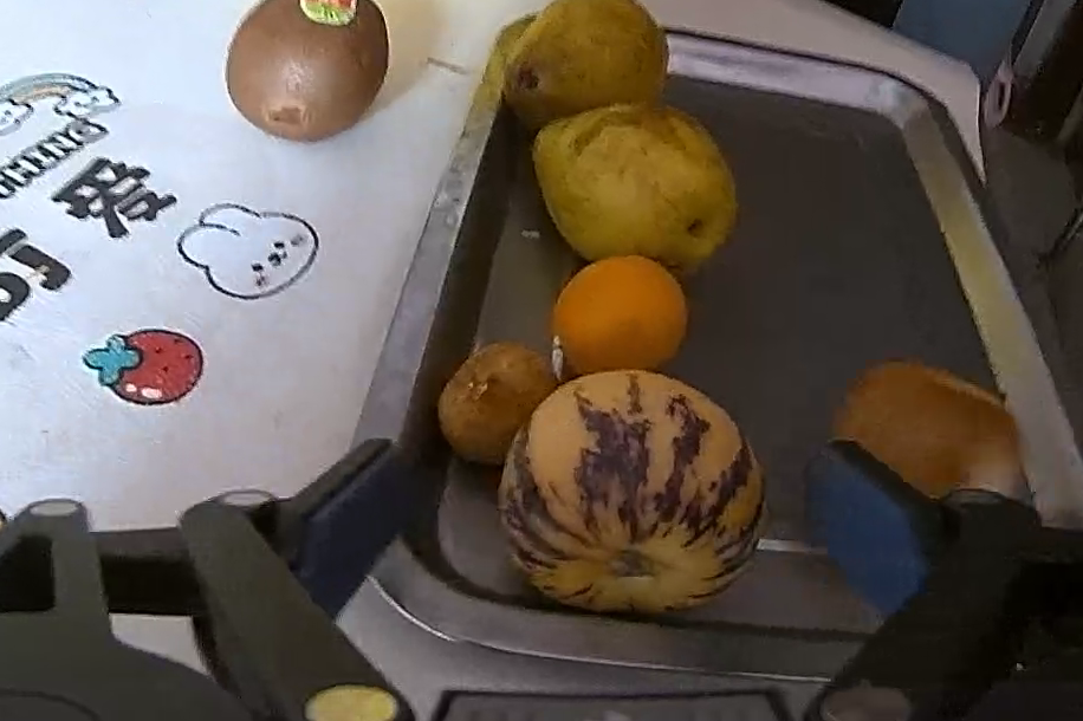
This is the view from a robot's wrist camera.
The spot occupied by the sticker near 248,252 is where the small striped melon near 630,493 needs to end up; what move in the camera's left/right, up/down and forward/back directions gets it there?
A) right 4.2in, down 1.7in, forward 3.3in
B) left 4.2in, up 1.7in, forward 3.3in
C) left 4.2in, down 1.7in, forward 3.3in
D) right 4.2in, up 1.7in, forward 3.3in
B
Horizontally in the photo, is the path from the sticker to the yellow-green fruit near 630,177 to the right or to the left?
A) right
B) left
A
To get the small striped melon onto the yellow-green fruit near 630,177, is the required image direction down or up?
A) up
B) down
A
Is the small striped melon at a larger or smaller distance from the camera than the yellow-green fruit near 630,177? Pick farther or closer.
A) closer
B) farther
A
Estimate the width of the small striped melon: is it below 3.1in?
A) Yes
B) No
A
